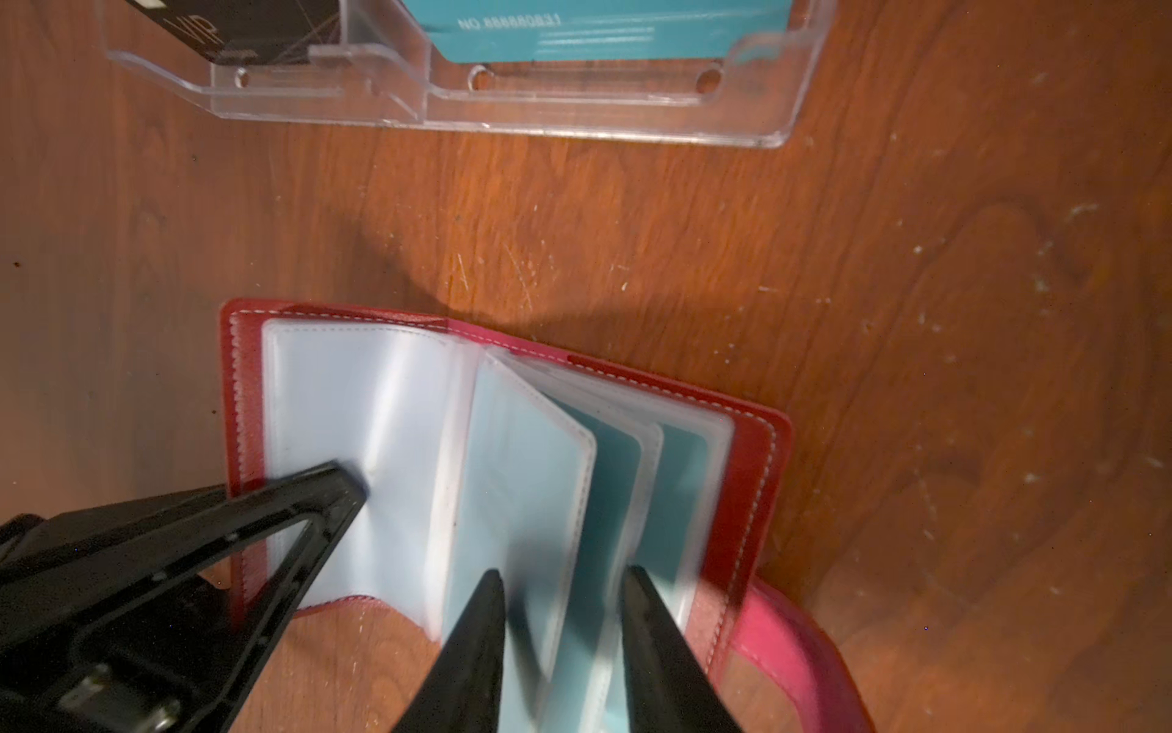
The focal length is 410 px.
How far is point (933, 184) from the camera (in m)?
0.084
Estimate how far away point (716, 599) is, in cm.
10.3
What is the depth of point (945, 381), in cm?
8.8
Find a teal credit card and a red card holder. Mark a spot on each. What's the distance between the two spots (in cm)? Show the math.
Teal credit card: pixel (482, 32), depth ~ 10.2 cm
Red card holder: pixel (742, 617), depth ~ 10.1 cm
Difference across the image ~ 14.9 cm
Depth difference = 10.2 - 10.1 = 0.1 cm
Straight-line distance = sqrt(difference across the image**2 + depth difference**2) = sqrt(14.9**2 + 0.1**2) = 14.9 cm
